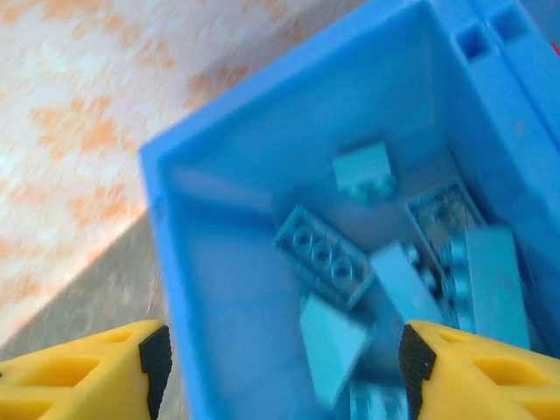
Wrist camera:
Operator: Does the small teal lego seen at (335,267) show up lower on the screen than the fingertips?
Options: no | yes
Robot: no
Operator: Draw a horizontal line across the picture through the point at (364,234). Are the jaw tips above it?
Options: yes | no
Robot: no
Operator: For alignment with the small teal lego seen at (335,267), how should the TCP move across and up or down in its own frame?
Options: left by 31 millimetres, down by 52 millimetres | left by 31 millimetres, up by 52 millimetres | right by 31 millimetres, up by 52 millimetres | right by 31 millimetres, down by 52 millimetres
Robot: right by 31 millimetres, down by 52 millimetres
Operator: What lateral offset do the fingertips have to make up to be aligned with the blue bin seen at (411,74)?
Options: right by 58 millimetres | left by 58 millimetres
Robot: right by 58 millimetres
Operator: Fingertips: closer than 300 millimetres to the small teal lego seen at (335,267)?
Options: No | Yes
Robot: Yes
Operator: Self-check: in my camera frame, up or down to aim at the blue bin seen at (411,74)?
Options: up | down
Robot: up
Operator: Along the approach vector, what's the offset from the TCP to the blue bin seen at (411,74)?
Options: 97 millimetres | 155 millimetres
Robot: 97 millimetres
